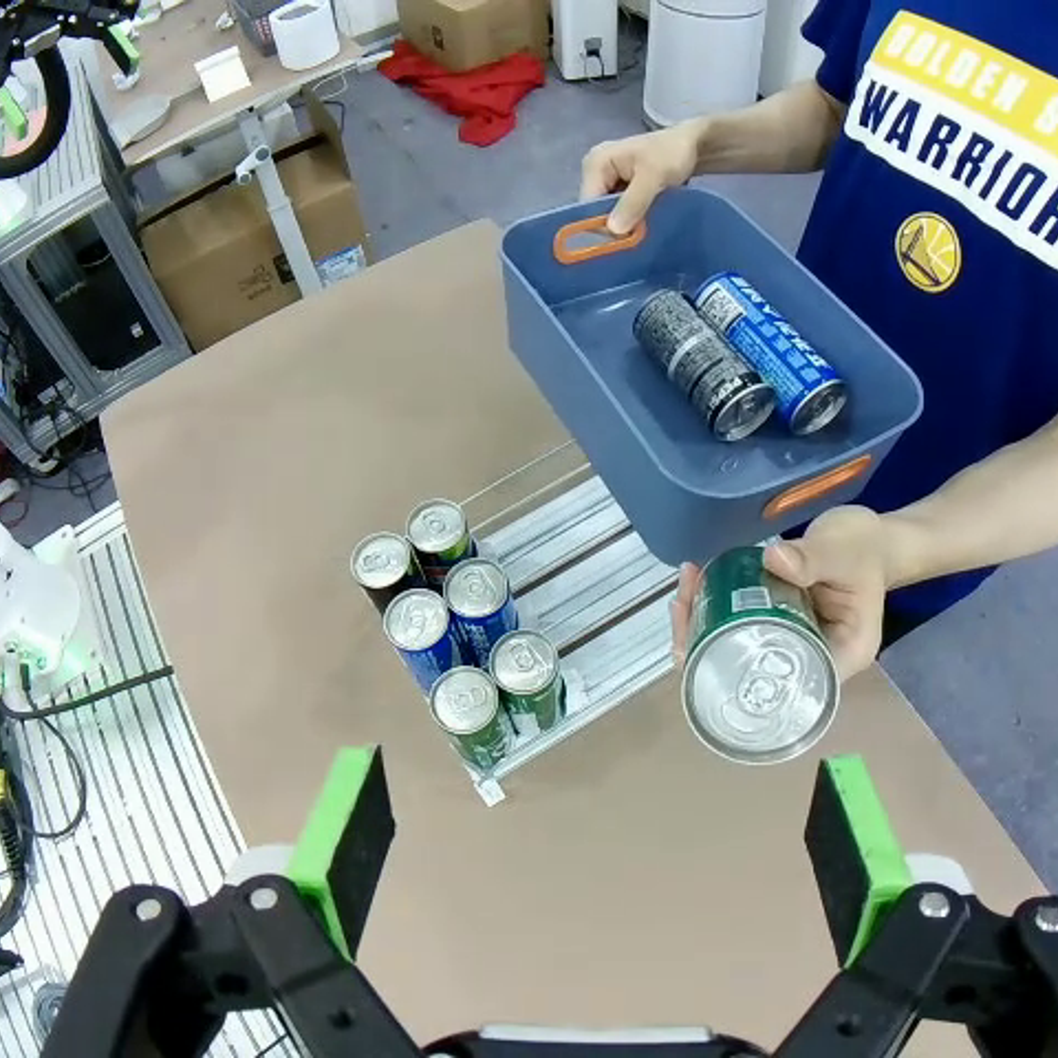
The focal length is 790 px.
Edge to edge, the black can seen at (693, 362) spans 46 millimeters.
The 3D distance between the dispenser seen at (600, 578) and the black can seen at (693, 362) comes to 292 millimeters.
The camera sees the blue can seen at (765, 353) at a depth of 531 millimeters.
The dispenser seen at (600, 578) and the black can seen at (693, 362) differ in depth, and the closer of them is the black can.
